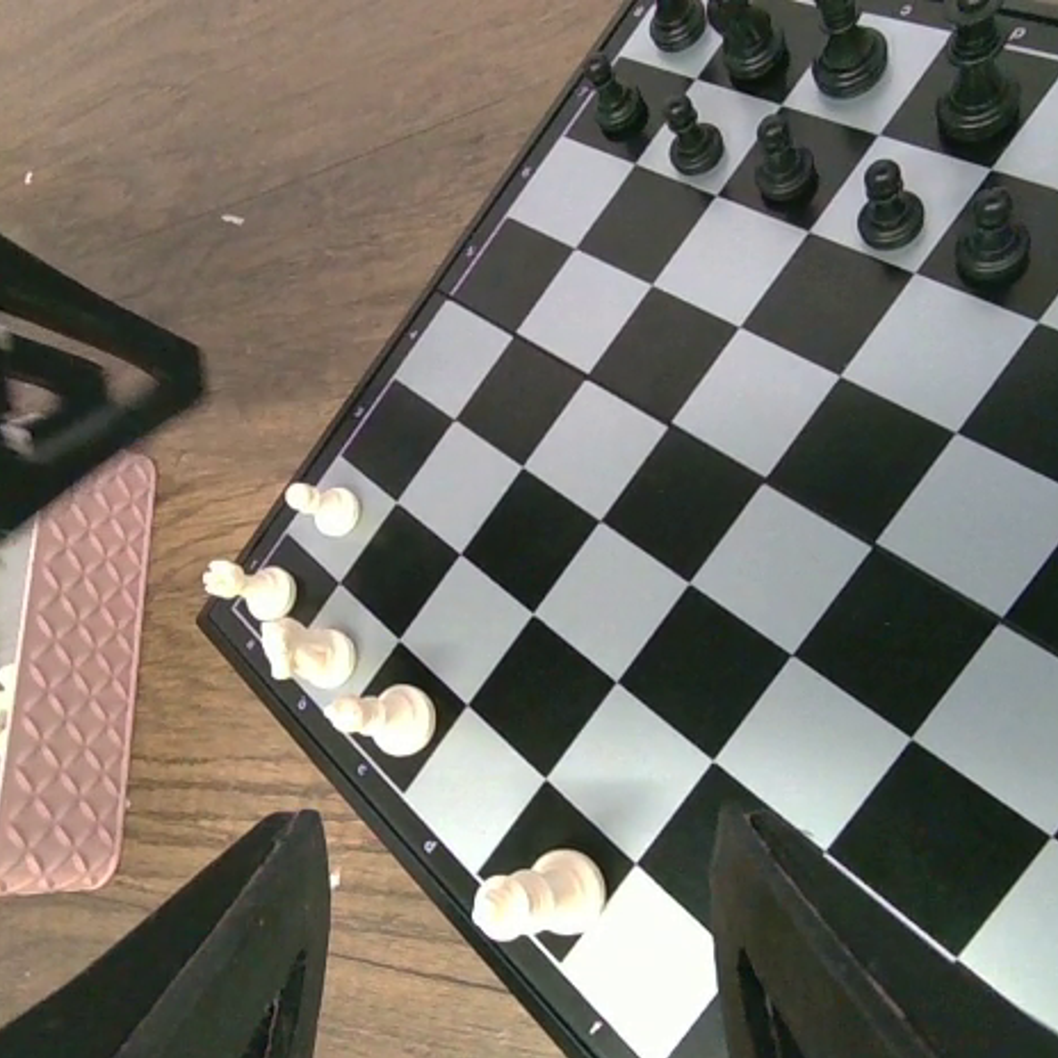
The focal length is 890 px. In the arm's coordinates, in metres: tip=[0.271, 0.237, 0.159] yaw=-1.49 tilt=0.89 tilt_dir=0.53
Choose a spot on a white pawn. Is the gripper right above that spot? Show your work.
White pawn: at (400, 719)
Going straight down, the gripper lands at: (786, 865)
Offset right in the image ≈ -0.097 m
Offset up in the image ≈ 0.038 m
Image right, in the arm's axes = (cos(yaw), sin(yaw)) = (cos(-1.49), sin(-1.49)) = (0.081, -0.997)
Image up, in the arm's axes = (-sin(yaw), cos(yaw)) = (0.997, 0.081)
Move = offset right × image right + offset up × image up = -0.097 × (0.081, -0.997) + 0.038 × (0.997, 0.081) = (0.030, 0.100) m
Target = tip + move = (0.271, 0.237) + (0.030, 0.100) = (0.301, 0.337) m
Distance to move = √(0.030² + 0.100²) = 0.104 m
Lined up (within 0.02 m)? 0.104 ≥ 0.02, so no
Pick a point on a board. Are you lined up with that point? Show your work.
Board: at (753, 514)
Going straight down, the gripper lands at: (786, 865)
Offset right in the image ≈ 0.001 m
Offset up in the image ≈ 0.084 m
Image right, in the arm's axes = (cos(yaw), sin(yaw)) = (cos(-1.49), sin(-1.49)) = (0.081, -0.997)
Image up, in the arm's axes = (-sin(yaw), cos(yaw)) = (0.997, 0.081)
Move = offset right × image right + offset up × image up = 0.001 × (0.081, -0.997) + 0.084 × (0.997, 0.081) = (0.084, 0.006) m
Target = tip + move = (0.271, 0.237) + (0.084, 0.006) = (0.355, 0.243) m
Distance to move = √(0.084² + 0.006²) = 0.084 m
Lined up (within 0.02 m)? 0.084 ≥ 0.02, so no
